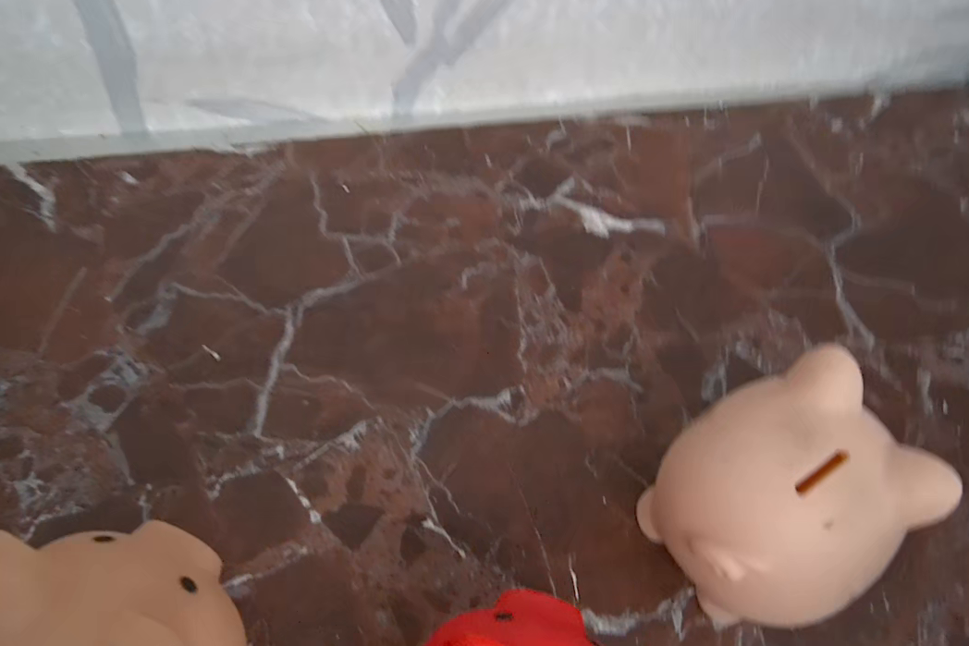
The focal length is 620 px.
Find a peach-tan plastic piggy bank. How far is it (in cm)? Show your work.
Pixel: (782, 505)
Edge pixels: (693, 581), (876, 419)
Apparent span = √((876 - 693)² + (581 - 419)²) = 244 px
True span ≈ 10.9 cm
Depth = focal length · true span / apparent span = 620 · 10.9 / 244 = 27.7 cm
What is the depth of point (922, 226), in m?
0.498
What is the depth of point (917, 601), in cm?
35.1
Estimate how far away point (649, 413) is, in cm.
38.7
